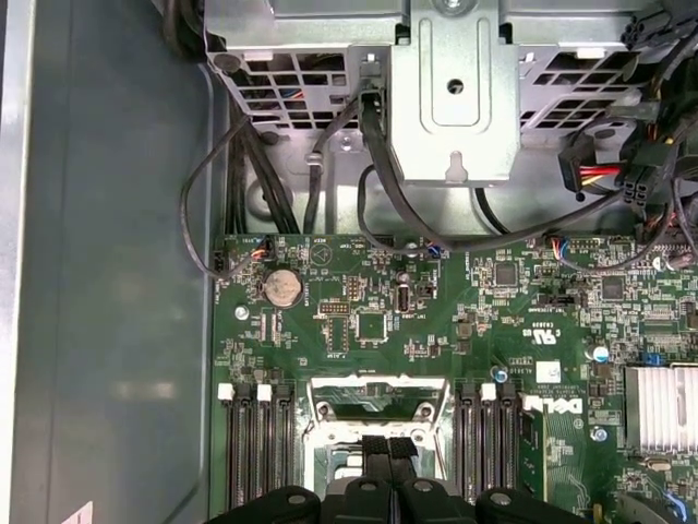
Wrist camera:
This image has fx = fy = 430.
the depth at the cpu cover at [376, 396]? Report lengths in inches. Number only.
9.3
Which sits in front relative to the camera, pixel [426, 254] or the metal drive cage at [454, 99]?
metal drive cage at [454, 99]
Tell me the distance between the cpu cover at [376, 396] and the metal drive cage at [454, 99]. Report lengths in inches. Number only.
6.1
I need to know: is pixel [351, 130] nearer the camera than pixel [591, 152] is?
nope
